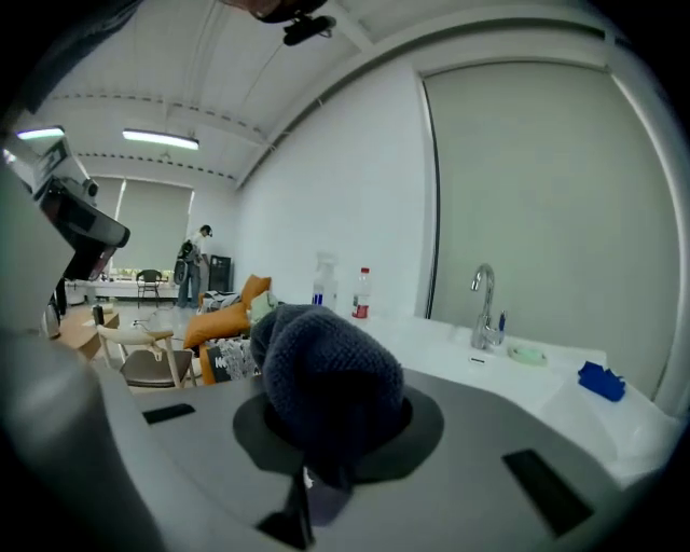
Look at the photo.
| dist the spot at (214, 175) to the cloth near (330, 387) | 450.3 centimeters. |
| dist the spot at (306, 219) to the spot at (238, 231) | 229.2 centimeters. |
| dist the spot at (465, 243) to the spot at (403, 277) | 34.4 centimeters. |
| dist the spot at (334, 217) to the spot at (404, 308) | 68.9 centimeters. |
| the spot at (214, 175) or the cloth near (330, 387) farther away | The spot at (214, 175). |
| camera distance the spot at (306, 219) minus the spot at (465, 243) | 55.4 centimeters. |
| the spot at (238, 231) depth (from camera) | 267.4 centimeters. |
